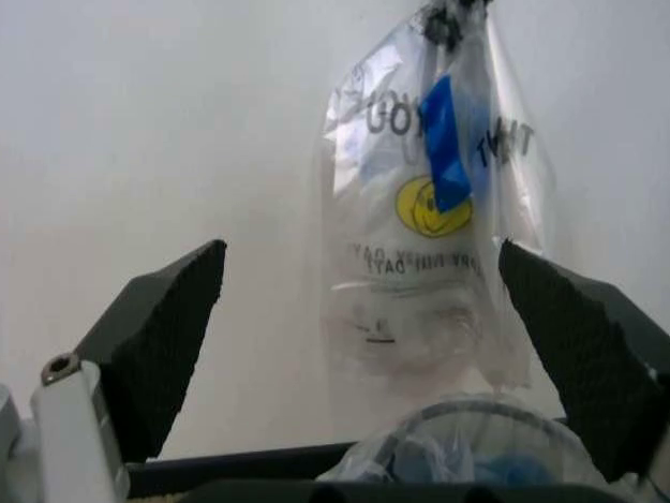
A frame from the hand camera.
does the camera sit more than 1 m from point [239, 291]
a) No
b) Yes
a
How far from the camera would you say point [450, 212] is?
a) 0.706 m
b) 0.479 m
b
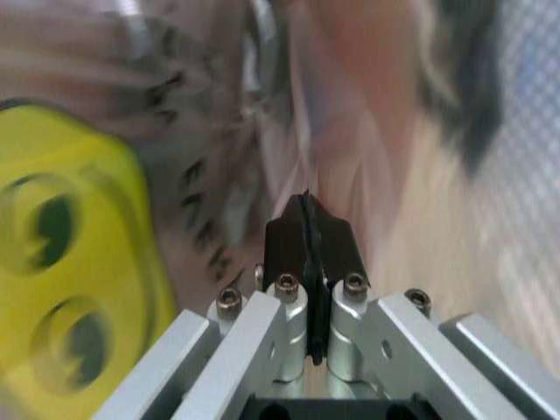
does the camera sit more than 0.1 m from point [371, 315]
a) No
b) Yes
a
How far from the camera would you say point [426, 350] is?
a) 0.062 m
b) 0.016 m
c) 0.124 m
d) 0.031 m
a
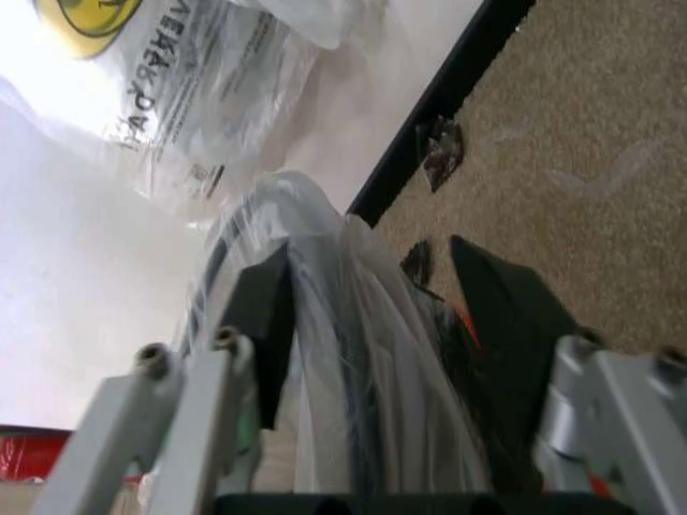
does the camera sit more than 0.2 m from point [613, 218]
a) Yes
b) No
a
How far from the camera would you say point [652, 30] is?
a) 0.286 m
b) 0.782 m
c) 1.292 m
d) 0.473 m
a
